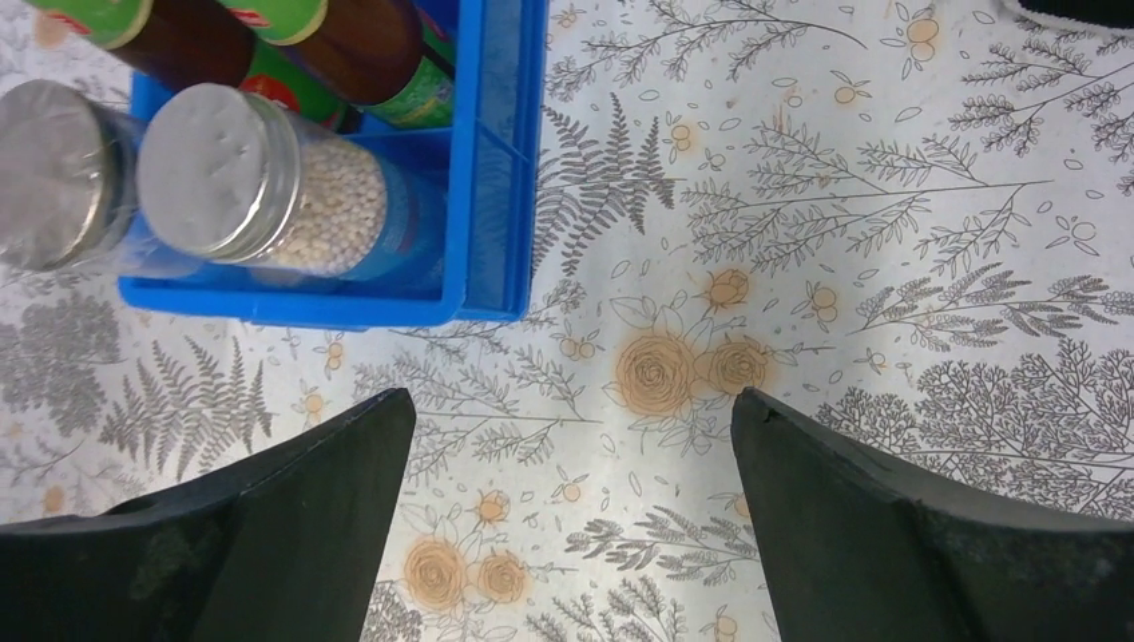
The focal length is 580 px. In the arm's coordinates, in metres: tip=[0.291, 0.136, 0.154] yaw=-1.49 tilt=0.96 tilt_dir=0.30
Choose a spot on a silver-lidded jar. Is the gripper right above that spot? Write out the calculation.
Silver-lidded jar: at (72, 228)
Spot straight below the gripper: (662, 376)
Offset right in the picture ≈ -0.178 m
Offset up in the picture ≈ 0.057 m
Picture right, in the arm's axes = (cos(yaw), sin(yaw)) = (cos(-1.49), sin(-1.49)) = (0.081, -0.997)
Picture up, in the arm's axes = (-sin(yaw), cos(yaw)) = (0.997, 0.081)
Move = offset right × picture right + offset up × picture up = -0.178 × (0.081, -0.997) + 0.057 × (0.997, 0.081) = (0.042, 0.182) m
Goal = tip + move = (0.291, 0.136) + (0.042, 0.182) = (0.333, 0.318) m
Distance to move = √(0.042² + 0.182²) = 0.187 m
Lined up (within 0.02 m)? 0.187 ≥ 0.02, so no
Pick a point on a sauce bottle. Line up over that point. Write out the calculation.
Sauce bottle: at (178, 39)
Spot straight below the gripper: (662, 376)
Offset right in the picture ≈ -0.177 m
Offset up in the picture ≈ 0.143 m
Picture right, in the arm's axes = (cos(yaw), sin(yaw)) = (cos(-1.49), sin(-1.49)) = (0.081, -0.997)
Picture up, in the arm's axes = (-sin(yaw), cos(yaw)) = (0.997, 0.081)
Move = offset right × picture right + offset up × picture up = -0.177 × (0.081, -0.997) + 0.143 × (0.997, 0.081) = (0.128, 0.188) m
Goal = tip + move = (0.291, 0.136) + (0.128, 0.188) = (0.419, 0.324) m
Distance to move = √(0.128² + 0.188²) = 0.227 m
Already lined up (within 0.02 m)? 0.227 ≥ 0.02, so no
